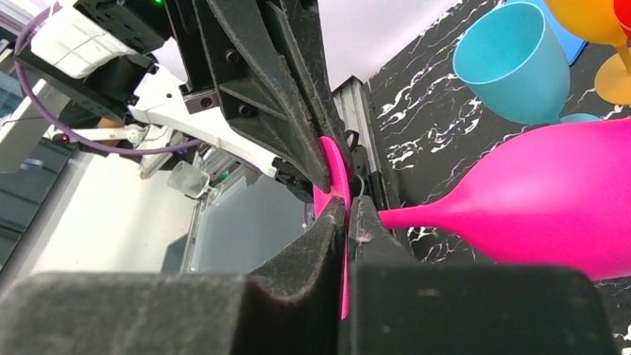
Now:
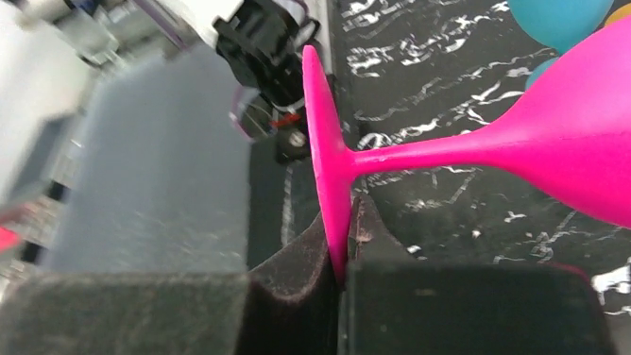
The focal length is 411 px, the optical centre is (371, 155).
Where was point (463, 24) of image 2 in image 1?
[475, 104]
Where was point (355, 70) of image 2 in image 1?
[394, 164]
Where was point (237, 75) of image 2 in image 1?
[297, 195]
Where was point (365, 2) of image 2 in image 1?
[393, 102]
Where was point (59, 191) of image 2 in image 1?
hidden
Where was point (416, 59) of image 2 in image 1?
[441, 145]
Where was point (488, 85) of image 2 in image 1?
hidden
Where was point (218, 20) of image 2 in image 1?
[276, 160]
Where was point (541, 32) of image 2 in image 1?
[516, 119]
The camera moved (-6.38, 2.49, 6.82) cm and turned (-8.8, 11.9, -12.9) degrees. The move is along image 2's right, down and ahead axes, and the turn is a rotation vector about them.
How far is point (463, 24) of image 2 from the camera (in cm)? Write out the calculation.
Same point in image 1: (475, 104)
Lens distortion: small
Without the rotation = (475, 104) rotated by (8.8, -11.9, 12.9) degrees = (405, 56)
Disparity in x = 405 - 463 = -58 px
Pixels from centre = 405 - 371 = 34 px
Depth = (focal length * move right - pixels from centre * move ahead) / disparity = (411 * (-6.38) - 34 * 6.82) / (-58) = (-2622.18 - 231.88) / (-58) = -2854.06 / (-58) = 49.2 cm
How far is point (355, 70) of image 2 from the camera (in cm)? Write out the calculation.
Same point in image 1: (394, 164)
Lens distortion: small
Without the rotation = (394, 164) rotated by (8.8, -11.9, 12.9) degrees = (313, 96)
Disparity in x = 313 - 355 = -42 px
Pixels from centre = 313 - 371 = -58 px
Depth = (focal length * move right - pixels from centre * move ahead) / disparity = (411 * (-6.38) - (-58) * 6.82) / (-42) = (-2622.18 - (-395.56)) / (-42) = -2226.62 / (-42) = 53.0 cm
